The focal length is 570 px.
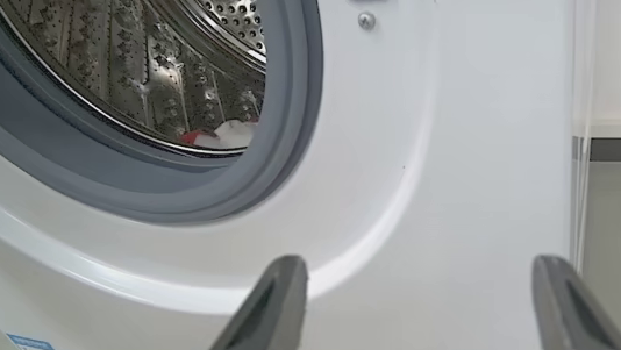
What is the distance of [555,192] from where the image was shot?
0.952 feet

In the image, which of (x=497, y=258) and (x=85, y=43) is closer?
(x=497, y=258)

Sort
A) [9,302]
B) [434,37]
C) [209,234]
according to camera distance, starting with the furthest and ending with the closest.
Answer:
[9,302], [209,234], [434,37]

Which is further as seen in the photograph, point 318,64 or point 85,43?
point 85,43

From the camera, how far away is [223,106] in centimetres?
72.7

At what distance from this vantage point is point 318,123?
355mm

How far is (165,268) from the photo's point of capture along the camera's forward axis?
1.672ft

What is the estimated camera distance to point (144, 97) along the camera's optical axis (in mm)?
687

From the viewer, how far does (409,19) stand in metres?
0.289

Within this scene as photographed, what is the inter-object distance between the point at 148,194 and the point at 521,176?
0.291 metres

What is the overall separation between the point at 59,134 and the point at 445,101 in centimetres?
35.6

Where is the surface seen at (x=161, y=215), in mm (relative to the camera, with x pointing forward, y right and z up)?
(468, -114, -32)

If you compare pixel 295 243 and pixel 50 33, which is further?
pixel 50 33

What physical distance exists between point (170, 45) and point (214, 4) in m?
0.090

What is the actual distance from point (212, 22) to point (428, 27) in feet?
1.953

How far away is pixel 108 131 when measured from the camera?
1.814 feet

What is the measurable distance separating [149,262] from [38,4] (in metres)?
0.323

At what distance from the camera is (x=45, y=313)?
0.608 meters

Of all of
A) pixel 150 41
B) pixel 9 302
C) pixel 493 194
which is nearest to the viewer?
pixel 493 194

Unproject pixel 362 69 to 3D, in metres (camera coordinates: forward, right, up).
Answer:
(0.320, 0.028, 0.057)

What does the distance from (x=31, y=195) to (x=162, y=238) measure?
0.122 m

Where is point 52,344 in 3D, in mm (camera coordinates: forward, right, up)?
(655, -278, -186)

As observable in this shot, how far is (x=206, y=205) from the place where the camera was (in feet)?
1.427
